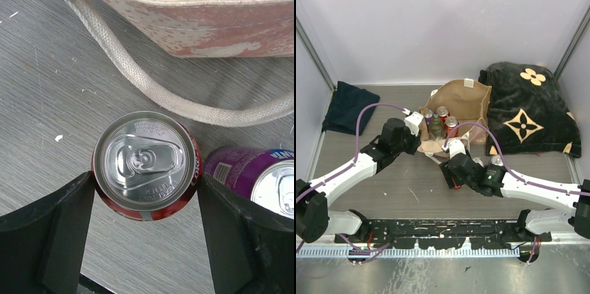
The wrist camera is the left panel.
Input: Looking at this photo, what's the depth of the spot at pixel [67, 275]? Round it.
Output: 0.10 meters
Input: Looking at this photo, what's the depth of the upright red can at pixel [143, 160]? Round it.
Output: 0.13 meters
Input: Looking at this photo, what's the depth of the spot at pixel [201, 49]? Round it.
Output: 0.16 meters
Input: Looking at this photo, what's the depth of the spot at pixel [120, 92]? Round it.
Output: 0.26 meters
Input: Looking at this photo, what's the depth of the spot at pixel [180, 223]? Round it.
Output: 0.26 meters
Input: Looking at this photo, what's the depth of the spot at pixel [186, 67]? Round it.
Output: 0.26 meters
